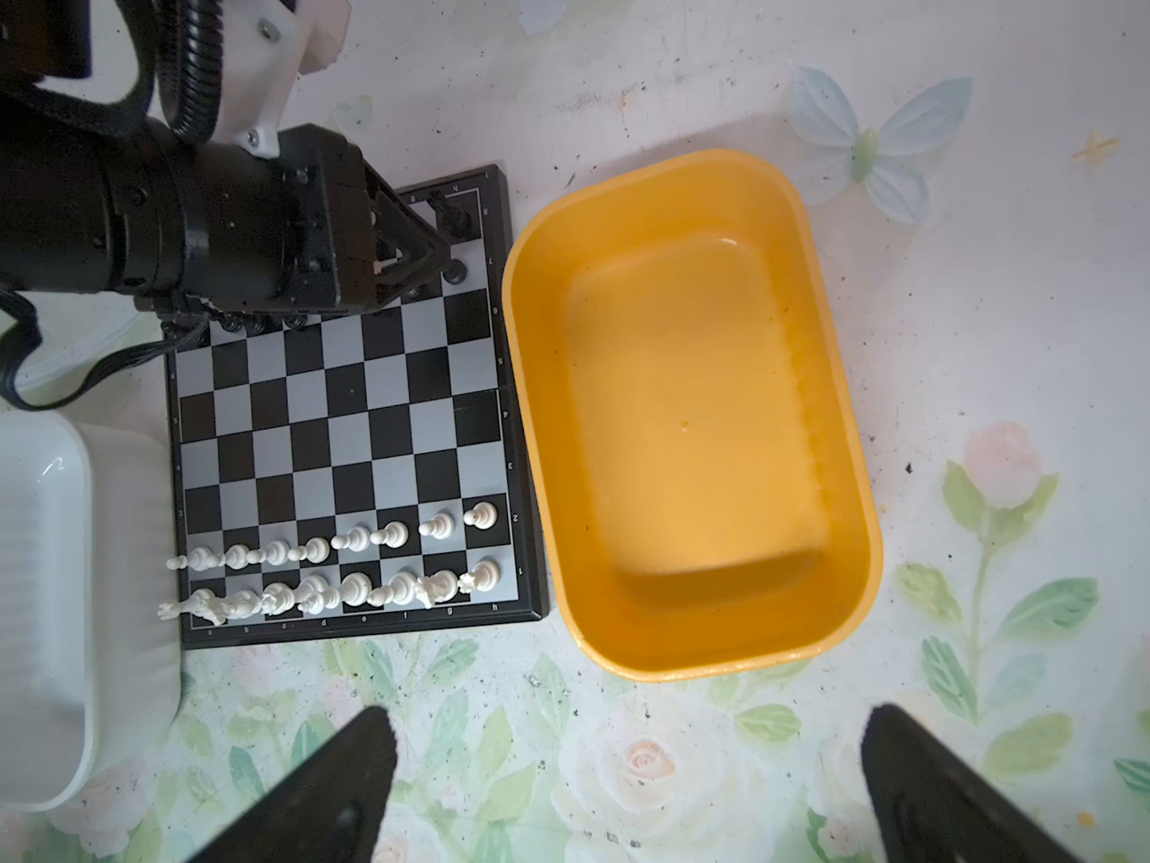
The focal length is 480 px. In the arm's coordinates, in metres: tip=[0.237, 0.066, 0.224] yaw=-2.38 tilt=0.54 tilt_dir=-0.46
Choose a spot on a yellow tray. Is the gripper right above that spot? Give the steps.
Yellow tray: at (834, 448)
Where the gripper would land: (691, 555)
Offset right in the picture ≈ 0.076 m
Offset up in the picture ≈ 0.060 m
Picture right, in the arm's axes = (cos(yaw), sin(yaw)) = (cos(-2.38), sin(-2.38)) = (-0.724, -0.690)
Picture up, in the arm's axes = (-sin(yaw), cos(yaw)) = (0.690, -0.724)
Move = offset right · picture right + offset up · picture up = 0.076 · (-0.724, -0.690) + 0.060 · (0.690, -0.724) = (-0.014, -0.096) m
Target = tip + move = (0.237, 0.066) + (-0.014, -0.096) = (0.223, -0.030) m
Distance to move = √((-0.014)² + (-0.096)²) = 0.097 m
Lined up (within 0.02 m)? 0.097 ≥ 0.02, so no
